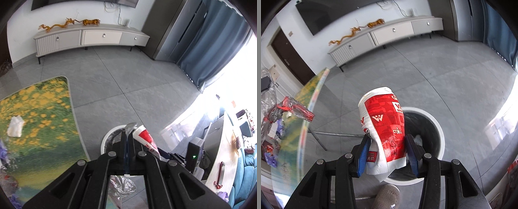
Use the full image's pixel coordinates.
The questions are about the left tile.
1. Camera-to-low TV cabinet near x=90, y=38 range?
1010 mm
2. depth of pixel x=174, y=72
1704 mm
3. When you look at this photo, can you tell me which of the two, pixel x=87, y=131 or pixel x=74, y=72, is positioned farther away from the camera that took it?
pixel x=74, y=72
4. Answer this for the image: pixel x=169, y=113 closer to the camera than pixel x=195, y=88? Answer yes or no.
yes
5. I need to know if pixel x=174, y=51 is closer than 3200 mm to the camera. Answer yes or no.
yes
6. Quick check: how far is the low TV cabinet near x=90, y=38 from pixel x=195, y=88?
2132 mm
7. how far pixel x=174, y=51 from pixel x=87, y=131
2030 mm
